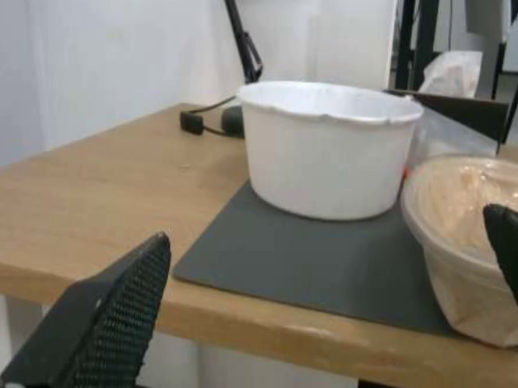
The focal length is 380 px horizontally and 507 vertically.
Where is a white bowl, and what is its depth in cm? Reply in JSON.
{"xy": [328, 146], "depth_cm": 38.6}
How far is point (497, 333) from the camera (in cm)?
25.7
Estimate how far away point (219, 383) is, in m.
1.156
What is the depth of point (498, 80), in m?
2.504
